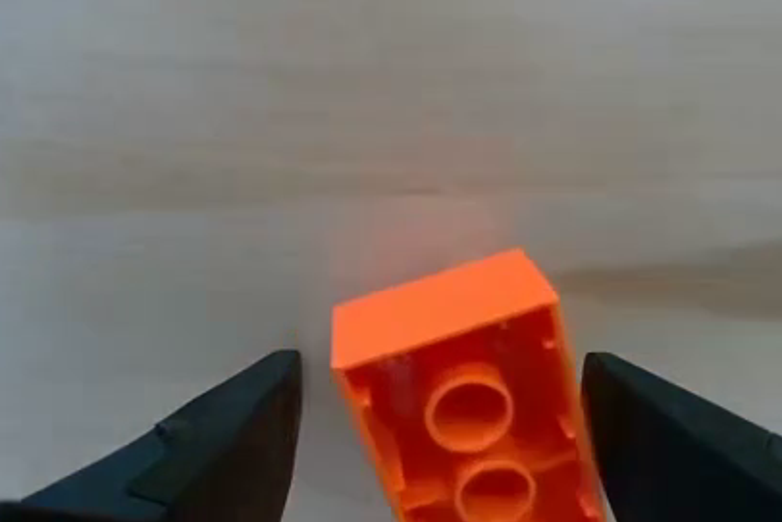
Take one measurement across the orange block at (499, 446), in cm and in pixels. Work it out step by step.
True size ~ 3.2 cm
Edges: (379, 473), (586, 427)
Size in the image = sqrt((586 - 379)**2 + (473 - 427)**2) = 212 px
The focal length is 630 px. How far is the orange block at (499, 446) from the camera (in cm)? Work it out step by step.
Distance = focal length * true size / size in the image = 630 * 3.2 / 212 = 9.5 cm
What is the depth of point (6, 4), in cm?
8.7
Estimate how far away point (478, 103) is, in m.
0.096
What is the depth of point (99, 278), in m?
0.103
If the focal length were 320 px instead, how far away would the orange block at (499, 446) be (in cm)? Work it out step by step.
Distance = focal length * true size / size in the image = 320 * 3.2 / 212 = 4.8 cm
